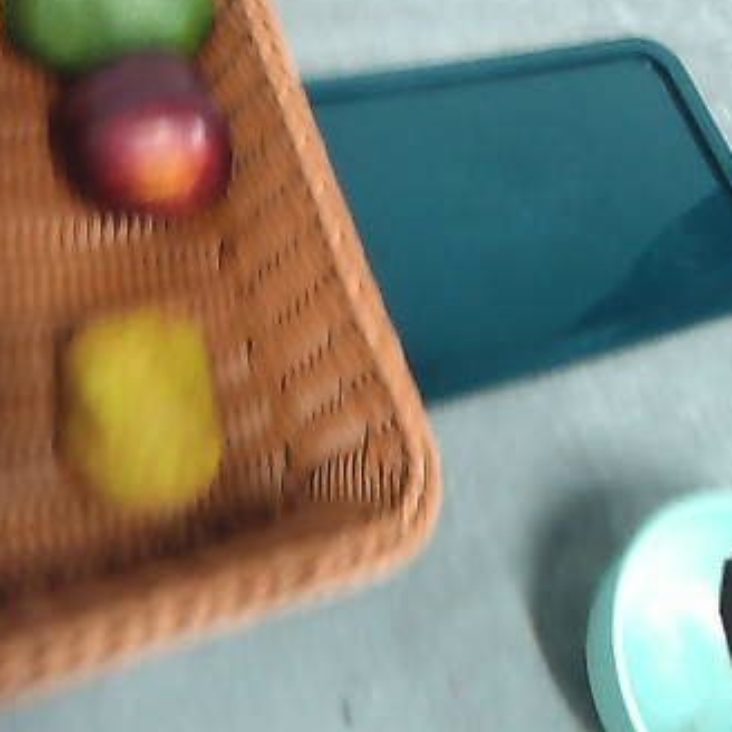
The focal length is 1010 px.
Query: Quick check: fingertips to the teal-green bowl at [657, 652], along the approach axis, how far?
1. 0.243 meters
2. 0.526 meters
Result: 1
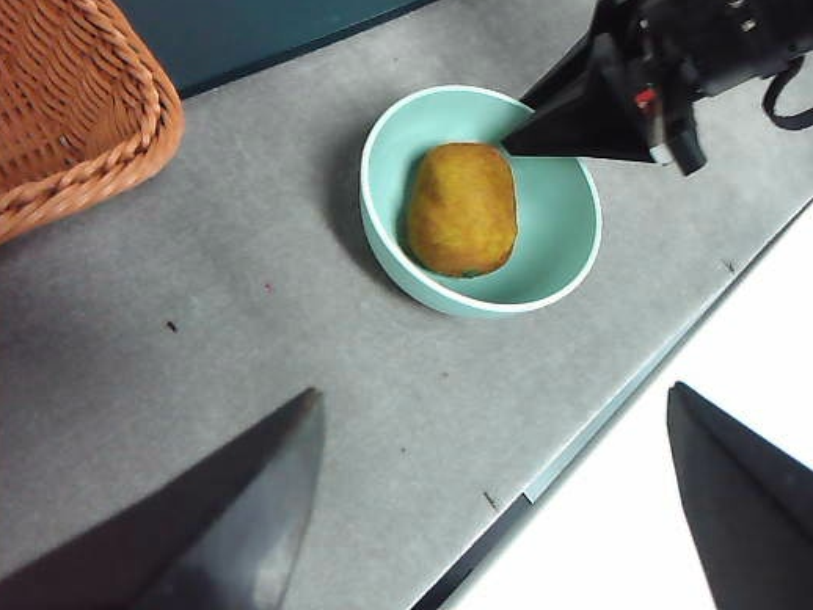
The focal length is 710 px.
Query: Quick check: fingertips to the teal-green bowl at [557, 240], along the approach axis, how far?
1. 0.046 meters
2. 0.237 meters
3. 0.079 meters
4. 0.137 meters
Result: 2
